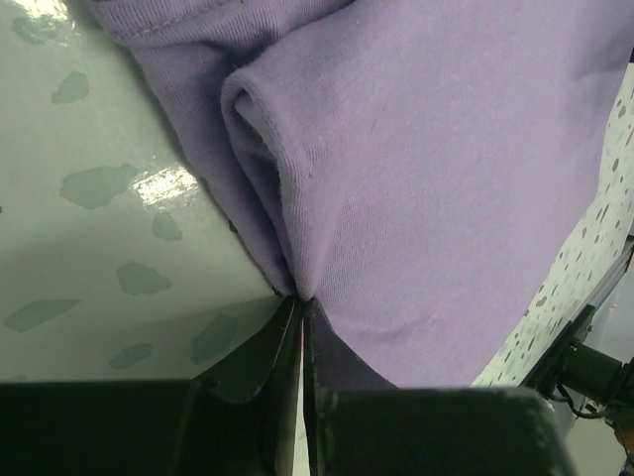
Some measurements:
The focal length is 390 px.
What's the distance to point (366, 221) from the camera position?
About 14.2 centimeters.

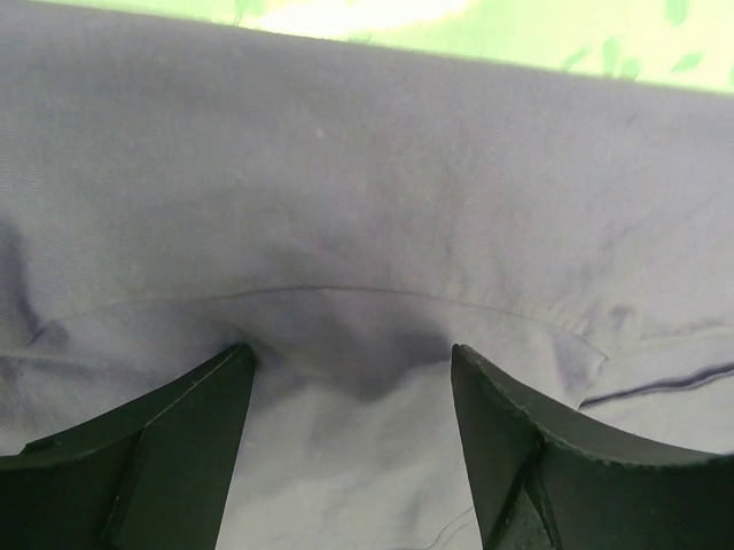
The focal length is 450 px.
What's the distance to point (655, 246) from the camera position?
About 18.2 centimeters.

